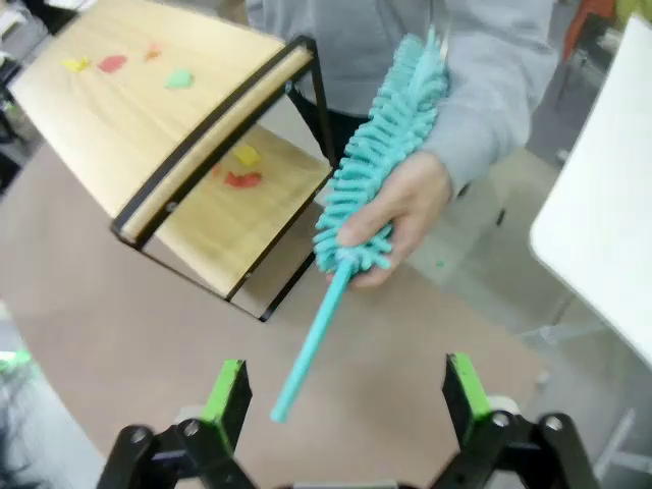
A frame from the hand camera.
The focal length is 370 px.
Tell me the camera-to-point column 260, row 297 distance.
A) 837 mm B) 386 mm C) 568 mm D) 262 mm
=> C)
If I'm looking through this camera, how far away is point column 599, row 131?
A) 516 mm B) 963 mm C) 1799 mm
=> A)
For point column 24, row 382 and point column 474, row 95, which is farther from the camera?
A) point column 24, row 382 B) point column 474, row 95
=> A)
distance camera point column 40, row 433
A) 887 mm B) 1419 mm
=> B)
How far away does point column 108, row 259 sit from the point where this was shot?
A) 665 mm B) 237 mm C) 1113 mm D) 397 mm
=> A)
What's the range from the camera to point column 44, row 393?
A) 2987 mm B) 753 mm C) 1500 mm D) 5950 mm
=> C)
